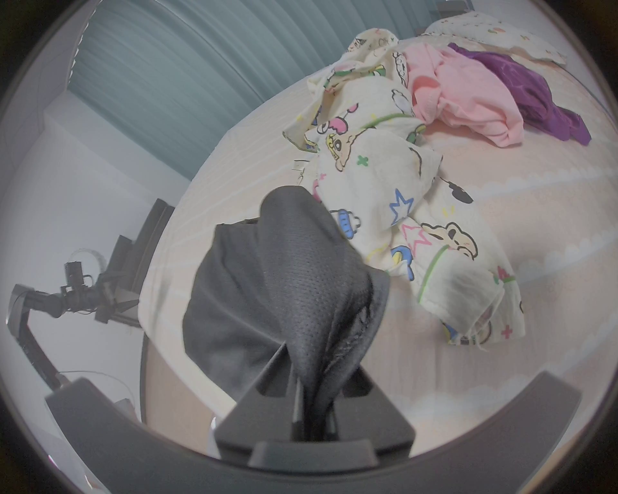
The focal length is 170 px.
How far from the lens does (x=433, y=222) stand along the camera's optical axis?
107 mm

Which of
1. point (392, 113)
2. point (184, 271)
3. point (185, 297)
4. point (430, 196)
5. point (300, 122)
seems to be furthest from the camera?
point (184, 271)

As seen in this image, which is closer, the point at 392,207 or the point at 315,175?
the point at 392,207

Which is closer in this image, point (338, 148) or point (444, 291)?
point (444, 291)

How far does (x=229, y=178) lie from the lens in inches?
16.64

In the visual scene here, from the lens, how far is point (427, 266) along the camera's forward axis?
0.083m

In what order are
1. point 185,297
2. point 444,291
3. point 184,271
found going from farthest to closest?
point 184,271, point 185,297, point 444,291

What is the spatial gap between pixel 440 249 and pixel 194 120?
215.8 centimetres

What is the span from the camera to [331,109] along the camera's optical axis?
136 millimetres

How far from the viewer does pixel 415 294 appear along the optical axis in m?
0.101

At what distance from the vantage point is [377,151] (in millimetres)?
91

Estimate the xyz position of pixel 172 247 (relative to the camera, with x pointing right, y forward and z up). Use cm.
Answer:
(-48.6, 49.3, 0.0)

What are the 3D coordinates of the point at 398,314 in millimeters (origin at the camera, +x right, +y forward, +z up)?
(64, 106, -48)

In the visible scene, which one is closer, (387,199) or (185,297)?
(387,199)

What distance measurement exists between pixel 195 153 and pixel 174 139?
0.318 metres

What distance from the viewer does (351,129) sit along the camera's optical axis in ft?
0.353

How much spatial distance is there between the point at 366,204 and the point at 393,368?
112 mm

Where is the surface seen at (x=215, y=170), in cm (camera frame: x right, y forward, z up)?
(-38.5, 59.2, 31.6)

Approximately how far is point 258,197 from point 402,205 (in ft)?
0.791

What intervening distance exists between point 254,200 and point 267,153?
0.493 ft

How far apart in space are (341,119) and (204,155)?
7.498 ft

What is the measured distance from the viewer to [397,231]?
4.47 inches

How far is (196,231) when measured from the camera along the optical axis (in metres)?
0.395
